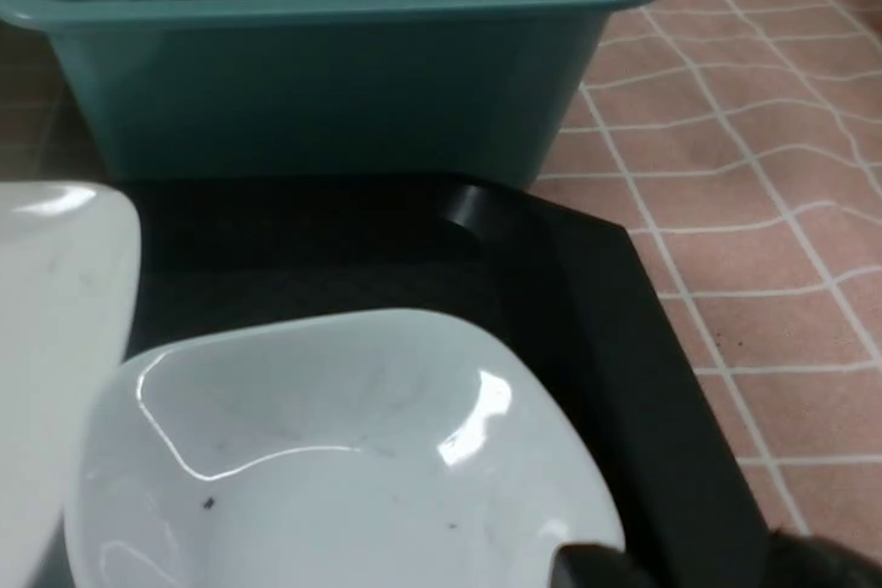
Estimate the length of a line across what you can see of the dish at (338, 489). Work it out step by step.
True size ≈ 13.0 cm
Edge pixels: (71, 562), (601, 478)
Size in the image = √((601 - 71)² + (562 - 478)²) = 537 px
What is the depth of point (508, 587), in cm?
27.4
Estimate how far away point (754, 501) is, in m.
0.275
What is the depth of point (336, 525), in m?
0.299
